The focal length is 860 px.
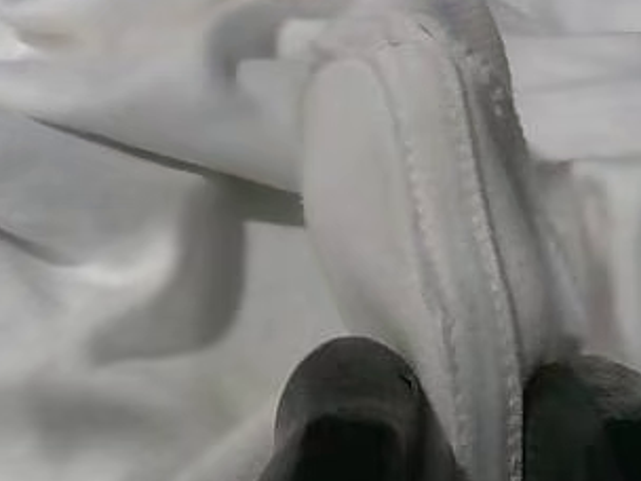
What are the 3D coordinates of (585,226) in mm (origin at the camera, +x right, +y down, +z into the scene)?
(46, -2, 147)

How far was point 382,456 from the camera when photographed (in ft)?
0.226

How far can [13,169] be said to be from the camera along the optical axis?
0.148m

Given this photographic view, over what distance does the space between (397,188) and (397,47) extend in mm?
18

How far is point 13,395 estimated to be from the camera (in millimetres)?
130

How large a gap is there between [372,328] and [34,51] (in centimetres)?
12.8

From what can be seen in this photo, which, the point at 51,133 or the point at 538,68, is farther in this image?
the point at 538,68

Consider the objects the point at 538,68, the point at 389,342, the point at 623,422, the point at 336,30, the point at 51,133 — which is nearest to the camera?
the point at 623,422

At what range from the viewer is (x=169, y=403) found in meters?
0.131

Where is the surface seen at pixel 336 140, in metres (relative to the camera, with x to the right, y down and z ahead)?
(0.002, -0.012, 0.103)

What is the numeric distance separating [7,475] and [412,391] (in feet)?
0.236

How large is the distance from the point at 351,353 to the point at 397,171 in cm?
2.0

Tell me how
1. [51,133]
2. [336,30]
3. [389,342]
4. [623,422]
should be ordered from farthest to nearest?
[51,133]
[336,30]
[389,342]
[623,422]

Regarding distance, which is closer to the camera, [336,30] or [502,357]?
[502,357]

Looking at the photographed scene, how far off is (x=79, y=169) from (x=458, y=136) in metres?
0.080

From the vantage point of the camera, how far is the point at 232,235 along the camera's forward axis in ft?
0.491

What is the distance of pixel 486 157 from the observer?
9.0 cm

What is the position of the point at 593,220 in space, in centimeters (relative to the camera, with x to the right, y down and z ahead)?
(4.8, -0.4, 14.8)

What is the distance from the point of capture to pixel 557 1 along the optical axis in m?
0.233

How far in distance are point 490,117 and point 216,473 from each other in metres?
0.056

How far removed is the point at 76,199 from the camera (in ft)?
0.483

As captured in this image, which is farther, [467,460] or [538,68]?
[538,68]

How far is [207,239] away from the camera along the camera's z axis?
147mm
